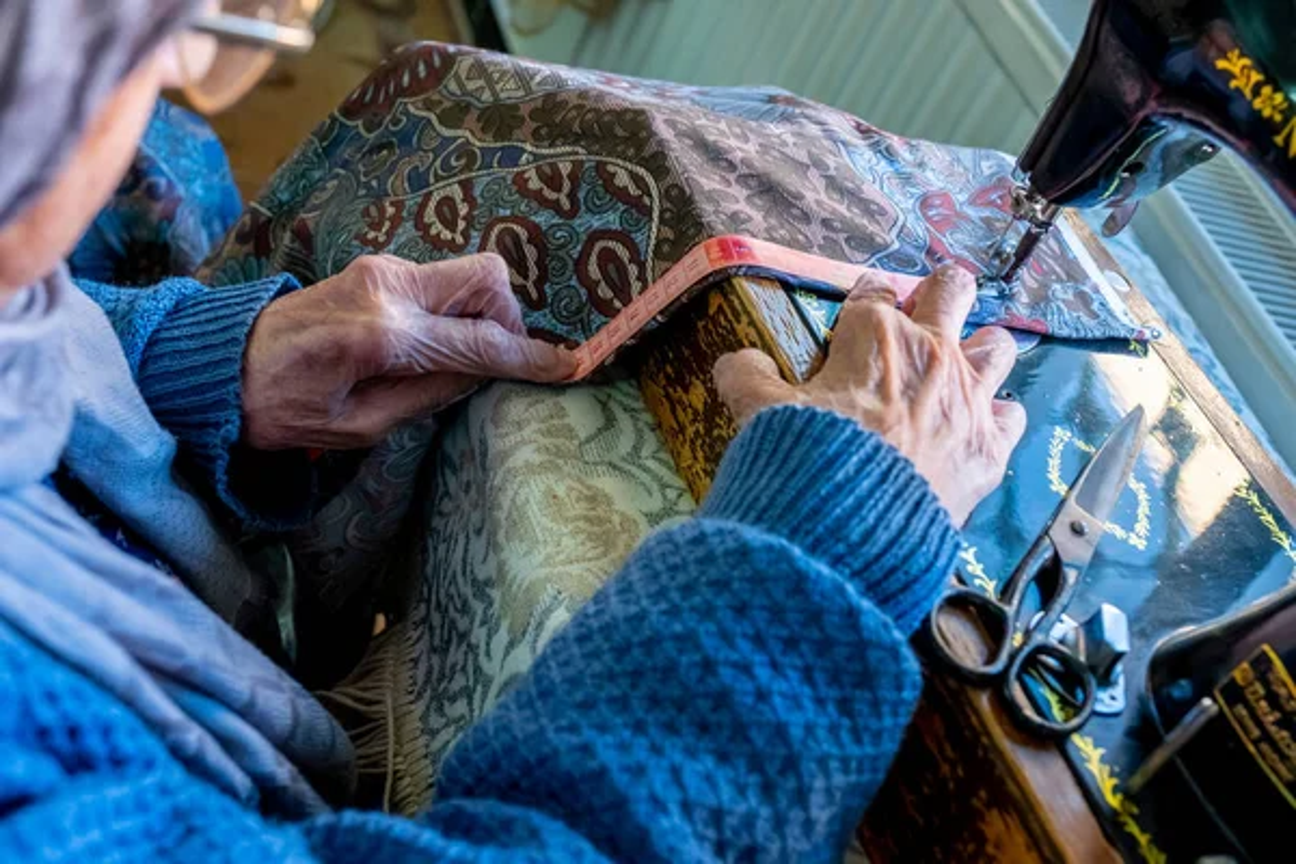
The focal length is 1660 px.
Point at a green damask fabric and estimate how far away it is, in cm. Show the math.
Pixel: (504, 562)
Endpoints: (366, 770), (625, 381)
Span in the image = √((625 - 366)² + (770 - 381)²) = 467 px
Physical span ≈ 24.1 cm
Depth = focal length · physical span / span in the image = 1660 · 24.1 / 467 = 85.7 cm
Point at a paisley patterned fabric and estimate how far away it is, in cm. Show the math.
Pixel: (631, 193)
Endpoints: (288, 167), (1117, 303)
Span in the image = √((1117 - 288)² + (303 - 167)²) = 840 px
Physical span ≈ 48.0 cm
Depth = focal length · physical span / span in the image = 1660 · 48.0 / 840 = 94.9 cm
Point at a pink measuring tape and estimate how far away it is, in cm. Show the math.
Pixel: (711, 264)
Endpoints: (577, 351), (919, 277)
Span in the image = √((919 - 577)² + (351 - 277)²) = 350 px
Physical span ≈ 17.9 cm
Depth = focal length · physical span / span in the image = 1660 · 17.9 / 350 = 84.9 cm
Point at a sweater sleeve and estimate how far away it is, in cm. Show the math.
Pixel: (208, 387)
Endpoints: (154, 286), (284, 528)
Span in the image = √((284 - 154)² + (528 - 286)²) = 275 px
Physical span ≈ 14.0 cm
Depth = focal length · physical span / span in the image = 1660 · 14.0 / 275 = 84.5 cm
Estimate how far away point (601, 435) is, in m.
0.876
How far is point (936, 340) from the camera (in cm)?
81.3
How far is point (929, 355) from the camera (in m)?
0.800
